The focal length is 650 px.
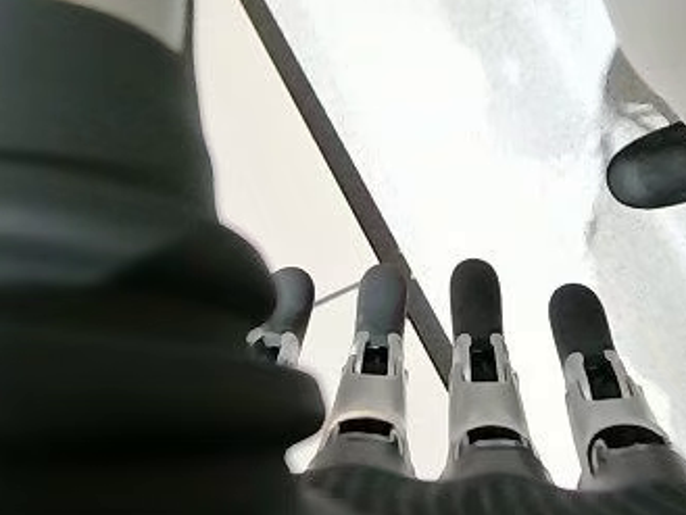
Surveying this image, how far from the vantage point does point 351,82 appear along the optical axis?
2.276 feet

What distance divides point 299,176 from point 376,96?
15.1cm

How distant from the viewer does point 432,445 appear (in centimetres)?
58.1

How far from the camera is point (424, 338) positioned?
2.226ft

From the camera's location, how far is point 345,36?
2.263ft

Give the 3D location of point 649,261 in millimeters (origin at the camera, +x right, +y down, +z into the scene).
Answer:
(283, 3, 594)

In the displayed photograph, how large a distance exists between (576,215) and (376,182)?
0.209 m

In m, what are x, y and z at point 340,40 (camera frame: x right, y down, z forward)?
(-0.003, -0.237, 0.693)

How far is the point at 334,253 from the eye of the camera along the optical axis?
0.587m

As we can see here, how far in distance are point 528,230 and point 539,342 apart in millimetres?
110

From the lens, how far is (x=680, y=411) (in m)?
0.604

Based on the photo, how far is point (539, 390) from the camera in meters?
0.655

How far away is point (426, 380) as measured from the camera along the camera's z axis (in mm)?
614

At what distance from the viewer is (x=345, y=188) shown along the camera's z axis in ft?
2.214

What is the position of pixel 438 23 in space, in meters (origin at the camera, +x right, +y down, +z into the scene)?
(0.099, -0.242, 0.646)
